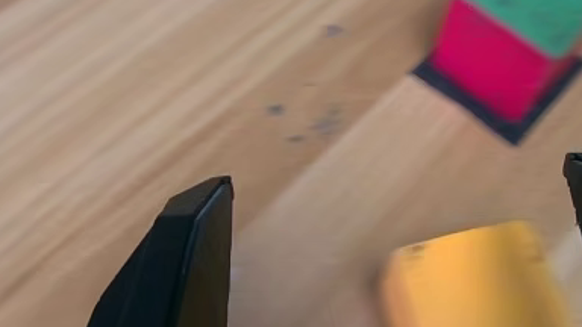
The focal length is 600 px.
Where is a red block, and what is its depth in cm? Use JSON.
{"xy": [481, 53], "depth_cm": 20.4}
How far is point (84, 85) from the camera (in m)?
0.219
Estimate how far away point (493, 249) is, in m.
0.153
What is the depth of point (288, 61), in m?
0.227
